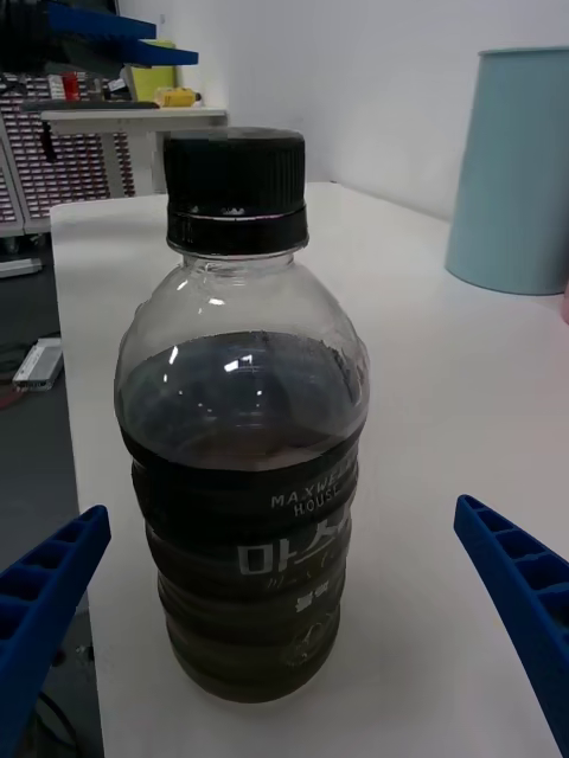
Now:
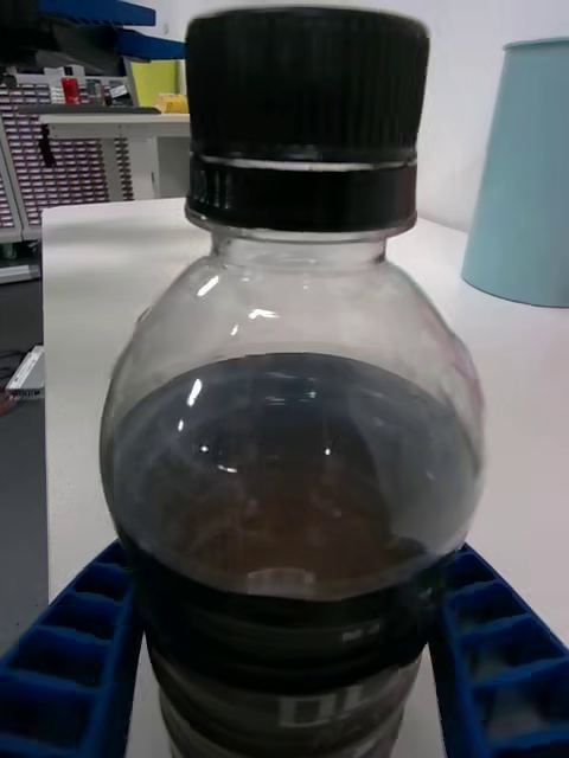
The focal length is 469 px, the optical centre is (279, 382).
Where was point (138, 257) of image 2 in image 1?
[141, 252]
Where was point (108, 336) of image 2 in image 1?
[118, 326]
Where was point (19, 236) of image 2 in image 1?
[21, 230]
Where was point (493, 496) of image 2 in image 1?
[453, 457]
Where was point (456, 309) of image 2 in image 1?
[437, 297]
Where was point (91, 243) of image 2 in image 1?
[97, 239]
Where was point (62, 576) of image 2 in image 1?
hidden
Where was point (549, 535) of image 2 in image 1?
[497, 487]
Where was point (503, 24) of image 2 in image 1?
[484, 24]
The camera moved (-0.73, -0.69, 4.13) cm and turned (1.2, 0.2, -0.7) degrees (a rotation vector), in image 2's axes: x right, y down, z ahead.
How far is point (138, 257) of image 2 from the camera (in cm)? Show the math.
In image 1: (141, 252)
Lens distortion: small
With the camera's turn undone = (141, 252) rotated by (-1.2, -0.2, 0.7) degrees = (142, 261)
Disparity in x = 142 − 138 = 4 px, too small to triangulate
Depth by eye ≈ 57.8 cm
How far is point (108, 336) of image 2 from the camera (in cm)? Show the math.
In image 1: (118, 326)
Lens distortion: small
With the camera's turn undone = (118, 326) rotated by (-1.2, -0.2, 0.7) degrees = (117, 334)
Disparity in x = 117 − 108 = 9 px, too small to triangulate
Depth by eye ≈ 38.8 cm
